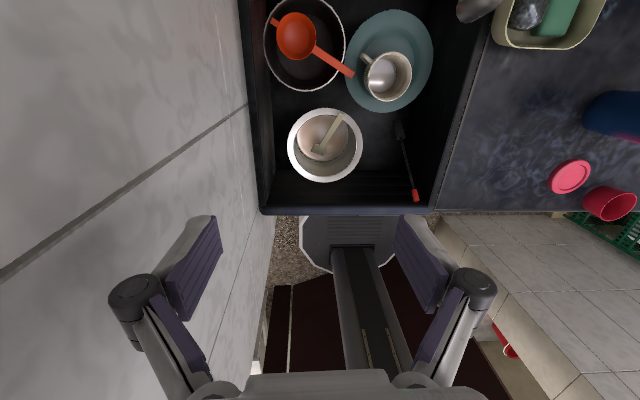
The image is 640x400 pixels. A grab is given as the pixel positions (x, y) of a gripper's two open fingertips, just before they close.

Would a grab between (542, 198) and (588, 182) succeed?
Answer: No

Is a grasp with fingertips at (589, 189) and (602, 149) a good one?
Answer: No

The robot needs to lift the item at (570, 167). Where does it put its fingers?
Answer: [[550, 194], [586, 155]]

